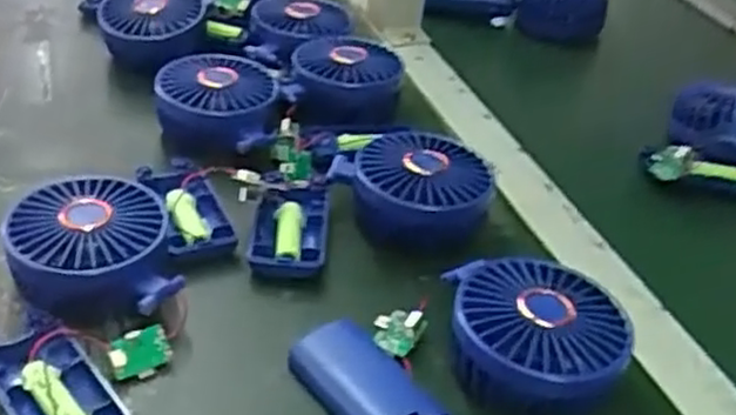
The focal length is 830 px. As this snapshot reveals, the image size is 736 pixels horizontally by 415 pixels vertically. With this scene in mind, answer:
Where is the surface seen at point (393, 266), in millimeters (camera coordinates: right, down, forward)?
(15, 36, 508)

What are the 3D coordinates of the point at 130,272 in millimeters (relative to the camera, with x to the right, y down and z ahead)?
(-126, 34, 430)

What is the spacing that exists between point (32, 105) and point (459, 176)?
324 millimetres

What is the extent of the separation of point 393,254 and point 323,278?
0.057m

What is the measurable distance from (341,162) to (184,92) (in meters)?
0.127

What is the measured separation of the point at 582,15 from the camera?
830 mm

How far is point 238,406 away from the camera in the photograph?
0.415 meters

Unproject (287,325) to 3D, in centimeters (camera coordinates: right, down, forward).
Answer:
(-4.5, 6.5, 45.9)

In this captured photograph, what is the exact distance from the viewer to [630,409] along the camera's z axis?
0.427 meters

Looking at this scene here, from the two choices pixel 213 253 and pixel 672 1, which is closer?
pixel 213 253

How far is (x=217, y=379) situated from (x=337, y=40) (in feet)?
1.103

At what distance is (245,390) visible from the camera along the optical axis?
1.387 feet

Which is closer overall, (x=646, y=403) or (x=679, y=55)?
(x=646, y=403)

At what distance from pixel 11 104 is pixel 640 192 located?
0.484 meters

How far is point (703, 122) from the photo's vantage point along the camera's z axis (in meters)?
0.670

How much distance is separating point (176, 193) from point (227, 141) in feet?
0.204

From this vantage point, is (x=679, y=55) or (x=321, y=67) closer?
(x=321, y=67)

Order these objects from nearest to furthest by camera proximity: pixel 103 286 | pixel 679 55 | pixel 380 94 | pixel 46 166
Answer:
pixel 103 286 < pixel 46 166 < pixel 380 94 < pixel 679 55

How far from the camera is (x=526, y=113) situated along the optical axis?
85.3 cm

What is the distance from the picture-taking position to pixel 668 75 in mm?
816

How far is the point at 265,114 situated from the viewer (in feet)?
1.931

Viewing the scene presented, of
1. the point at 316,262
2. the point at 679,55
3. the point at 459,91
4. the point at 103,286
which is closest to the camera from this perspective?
the point at 103,286

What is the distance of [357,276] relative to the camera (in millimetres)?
488
